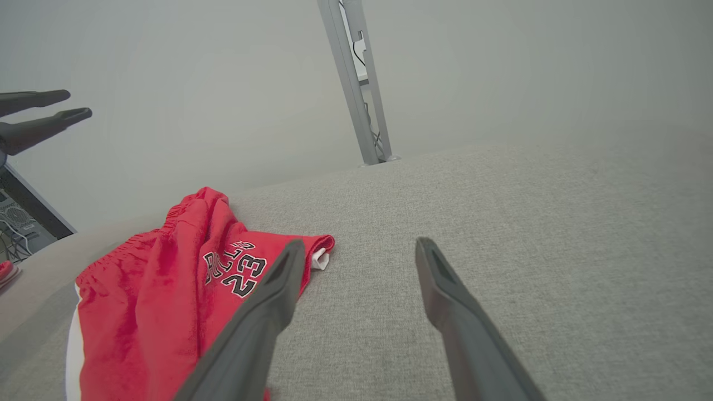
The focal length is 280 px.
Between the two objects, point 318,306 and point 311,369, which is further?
point 318,306

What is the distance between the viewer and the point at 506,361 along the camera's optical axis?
61mm

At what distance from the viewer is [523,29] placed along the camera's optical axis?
0.480 meters

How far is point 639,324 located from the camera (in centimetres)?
12.6

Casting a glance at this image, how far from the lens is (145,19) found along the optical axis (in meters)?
0.505

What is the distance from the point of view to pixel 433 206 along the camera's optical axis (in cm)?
24.3

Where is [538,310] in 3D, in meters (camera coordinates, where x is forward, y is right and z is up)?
(0.144, 0.097, -0.058)

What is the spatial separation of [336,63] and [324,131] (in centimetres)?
14.2

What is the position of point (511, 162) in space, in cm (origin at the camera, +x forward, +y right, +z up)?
(27.8, 15.9, 3.9)

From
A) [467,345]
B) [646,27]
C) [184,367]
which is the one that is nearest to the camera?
[467,345]

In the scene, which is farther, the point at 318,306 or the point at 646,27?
the point at 646,27

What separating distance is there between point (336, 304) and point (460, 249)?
0.093 meters

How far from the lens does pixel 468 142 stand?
614 millimetres

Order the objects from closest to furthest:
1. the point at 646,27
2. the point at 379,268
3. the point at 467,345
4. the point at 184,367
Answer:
the point at 467,345
the point at 184,367
the point at 379,268
the point at 646,27

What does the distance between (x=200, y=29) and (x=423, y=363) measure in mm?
648

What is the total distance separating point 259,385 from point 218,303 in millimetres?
157

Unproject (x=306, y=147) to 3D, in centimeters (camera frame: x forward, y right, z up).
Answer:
(64.3, -11.3, 12.3)

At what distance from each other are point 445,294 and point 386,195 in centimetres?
20.6

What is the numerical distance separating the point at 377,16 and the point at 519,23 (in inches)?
9.94

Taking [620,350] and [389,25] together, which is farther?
[389,25]

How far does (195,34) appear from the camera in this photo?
0.520 m

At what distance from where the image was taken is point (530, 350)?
5.12 inches

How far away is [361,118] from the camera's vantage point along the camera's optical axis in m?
0.604
